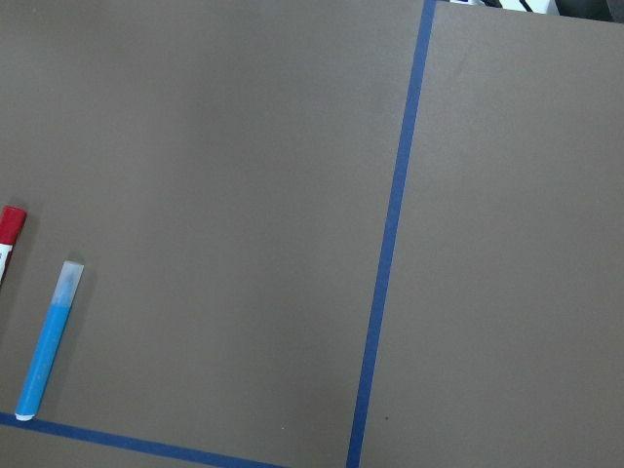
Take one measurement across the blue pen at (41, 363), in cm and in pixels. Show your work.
Real size: about 13.3 cm
Edge pixels: (23, 420), (74, 262)
Apparent size = sqrt((74 - 23)^2 + (420 - 262)^2) = 166 px
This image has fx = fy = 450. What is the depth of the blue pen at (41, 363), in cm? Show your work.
Depth = focal length * real size / apparent size = 450 * 13.3 / 166 = 36.1 cm
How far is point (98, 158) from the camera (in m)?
0.384
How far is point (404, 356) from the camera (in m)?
0.361
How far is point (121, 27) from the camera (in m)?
0.389
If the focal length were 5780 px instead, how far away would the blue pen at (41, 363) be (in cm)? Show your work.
Depth = focal length * real size / apparent size = 5780 * 13.3 / 166 = 463.1 cm
